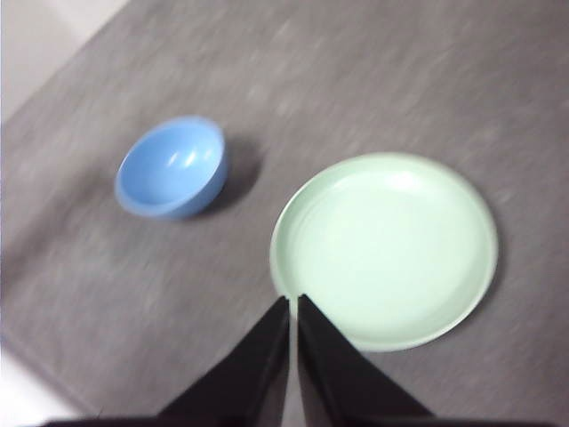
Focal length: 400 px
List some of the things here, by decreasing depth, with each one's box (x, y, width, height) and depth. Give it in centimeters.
blue bowl: [115, 117, 113, 101]; 51.9 cm
light green plate: [270, 153, 228, 197]; 38.4 cm

